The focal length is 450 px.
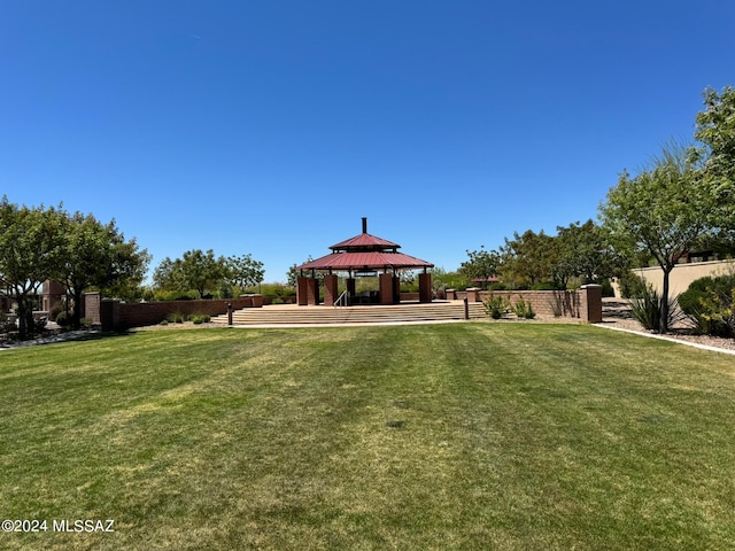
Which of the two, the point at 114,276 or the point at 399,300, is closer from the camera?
the point at 114,276

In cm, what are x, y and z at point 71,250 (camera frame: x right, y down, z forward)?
(-1282, -107, 1962)

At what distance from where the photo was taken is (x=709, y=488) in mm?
3988

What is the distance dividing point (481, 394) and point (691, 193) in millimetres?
10781

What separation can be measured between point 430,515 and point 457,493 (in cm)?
47

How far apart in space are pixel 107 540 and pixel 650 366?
9842mm

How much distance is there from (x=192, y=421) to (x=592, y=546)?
4.83m

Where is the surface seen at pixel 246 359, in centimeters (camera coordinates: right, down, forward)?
(-295, 206, 1103)

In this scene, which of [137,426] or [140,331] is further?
[140,331]

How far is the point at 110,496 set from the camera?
3957 millimetres

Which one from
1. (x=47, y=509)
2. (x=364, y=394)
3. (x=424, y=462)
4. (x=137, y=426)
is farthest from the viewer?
(x=364, y=394)

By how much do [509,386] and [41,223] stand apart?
20.5 metres

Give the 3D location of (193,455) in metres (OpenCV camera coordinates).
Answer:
(-1.87, 1.94, 4.88)

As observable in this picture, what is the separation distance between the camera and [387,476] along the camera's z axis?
4.31 meters

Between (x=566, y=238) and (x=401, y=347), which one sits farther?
(x=566, y=238)

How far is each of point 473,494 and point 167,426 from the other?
13.1 feet

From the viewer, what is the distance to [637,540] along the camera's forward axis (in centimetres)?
322

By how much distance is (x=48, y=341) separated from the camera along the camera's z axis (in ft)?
62.5

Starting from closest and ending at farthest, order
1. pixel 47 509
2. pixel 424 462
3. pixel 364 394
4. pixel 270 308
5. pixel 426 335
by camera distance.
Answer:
pixel 47 509 → pixel 424 462 → pixel 364 394 → pixel 426 335 → pixel 270 308

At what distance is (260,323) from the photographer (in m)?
22.8

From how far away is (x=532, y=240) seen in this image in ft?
94.2

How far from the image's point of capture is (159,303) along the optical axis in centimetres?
2527

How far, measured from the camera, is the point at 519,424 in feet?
18.8
